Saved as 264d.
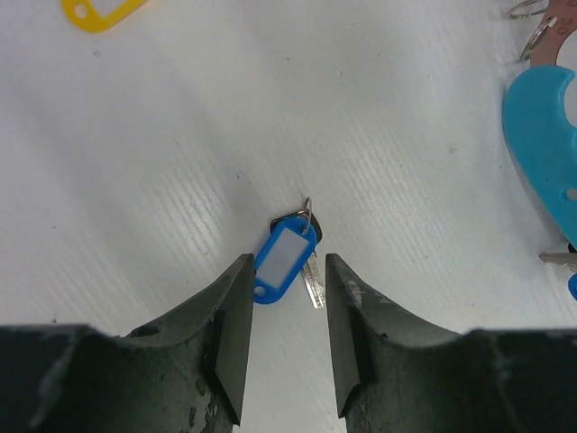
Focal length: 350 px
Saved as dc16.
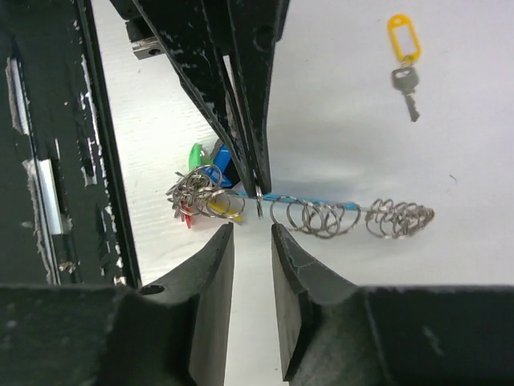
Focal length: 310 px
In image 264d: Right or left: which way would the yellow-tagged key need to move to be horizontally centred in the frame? right
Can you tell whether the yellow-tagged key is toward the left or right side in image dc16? right
